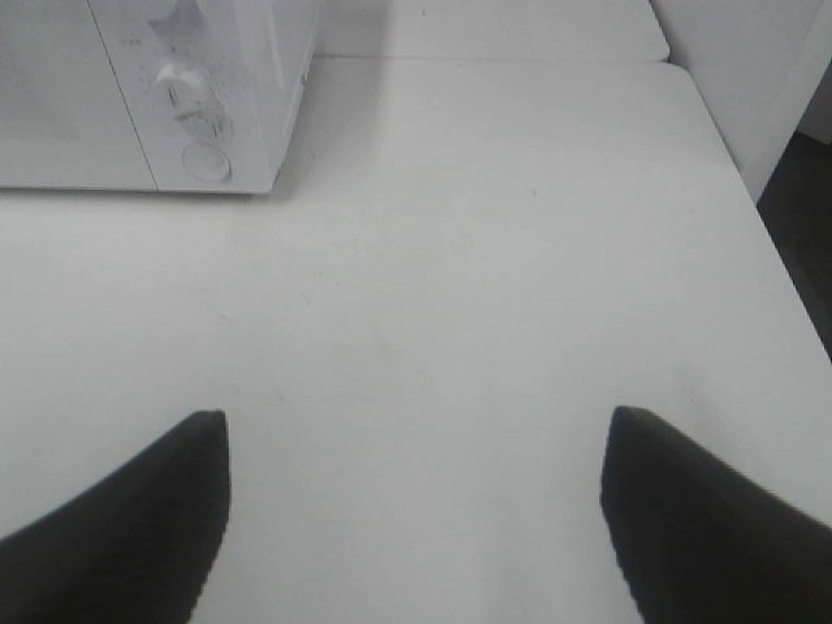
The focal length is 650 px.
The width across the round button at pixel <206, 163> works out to 0.036 metres.
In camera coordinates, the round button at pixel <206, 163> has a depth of 0.506 metres.
